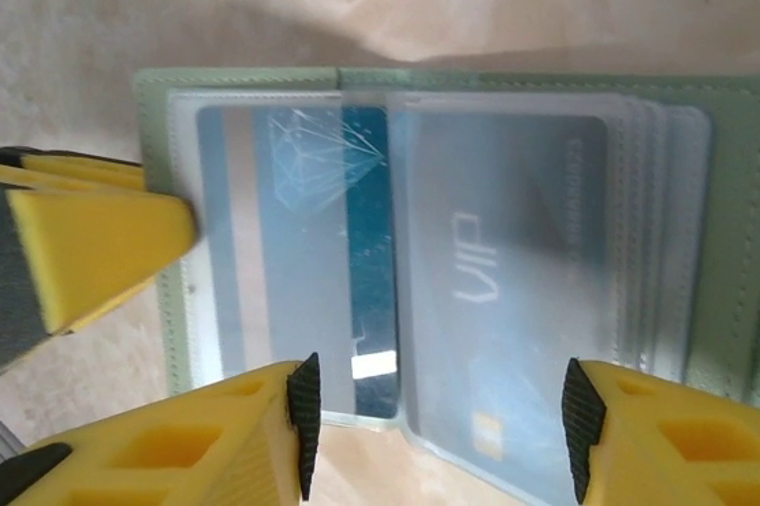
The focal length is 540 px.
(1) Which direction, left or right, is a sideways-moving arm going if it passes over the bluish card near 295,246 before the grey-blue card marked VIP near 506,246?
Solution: Right.
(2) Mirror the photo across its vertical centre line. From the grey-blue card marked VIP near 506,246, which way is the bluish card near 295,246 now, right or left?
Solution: Right.
